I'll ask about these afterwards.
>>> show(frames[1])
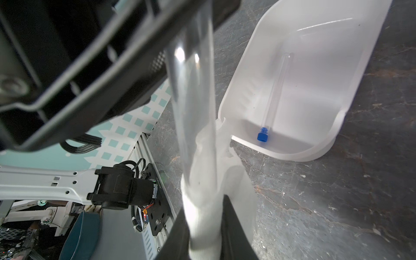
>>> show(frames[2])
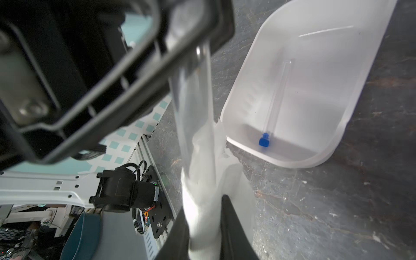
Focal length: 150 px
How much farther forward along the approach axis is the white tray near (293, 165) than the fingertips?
6 cm.
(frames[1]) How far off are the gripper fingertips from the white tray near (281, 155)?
11 cm.
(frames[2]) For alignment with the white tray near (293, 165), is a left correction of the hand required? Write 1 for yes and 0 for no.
0
